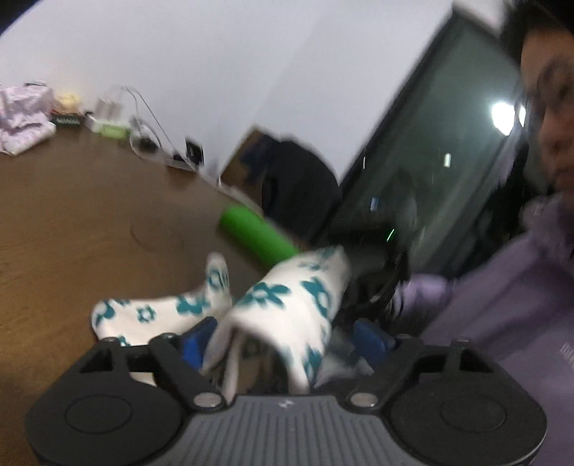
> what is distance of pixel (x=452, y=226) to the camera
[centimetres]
119.2
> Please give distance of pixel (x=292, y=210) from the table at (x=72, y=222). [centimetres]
76.9
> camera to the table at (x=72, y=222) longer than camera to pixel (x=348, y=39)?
No.
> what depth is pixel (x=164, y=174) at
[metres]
0.508
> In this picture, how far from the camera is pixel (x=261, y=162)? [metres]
1.015
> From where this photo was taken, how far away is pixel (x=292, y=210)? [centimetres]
93.7
